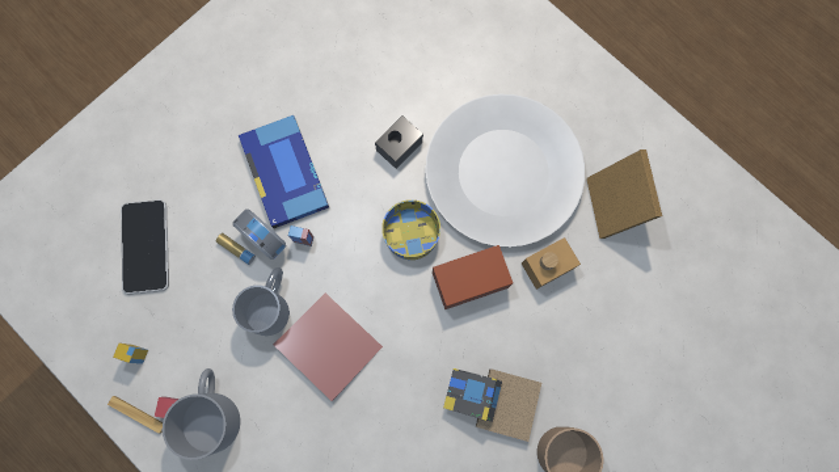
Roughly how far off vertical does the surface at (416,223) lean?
90°
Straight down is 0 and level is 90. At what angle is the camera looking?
12°
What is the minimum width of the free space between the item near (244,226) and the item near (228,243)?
1.1 centimetres
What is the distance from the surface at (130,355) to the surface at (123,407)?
9.0 centimetres
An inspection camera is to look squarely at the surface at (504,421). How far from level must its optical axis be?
90°
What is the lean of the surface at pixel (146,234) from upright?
90°
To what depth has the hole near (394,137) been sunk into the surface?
2.3 centimetres
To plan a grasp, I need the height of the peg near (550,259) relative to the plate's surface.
2.3 centimetres
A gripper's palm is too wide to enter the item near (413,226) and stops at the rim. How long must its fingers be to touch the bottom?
3.9 centimetres
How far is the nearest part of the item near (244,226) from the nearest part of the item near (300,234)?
1.0 centimetres
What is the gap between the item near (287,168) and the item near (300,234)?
2.0 centimetres
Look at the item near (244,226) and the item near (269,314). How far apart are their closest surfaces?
1.6 centimetres
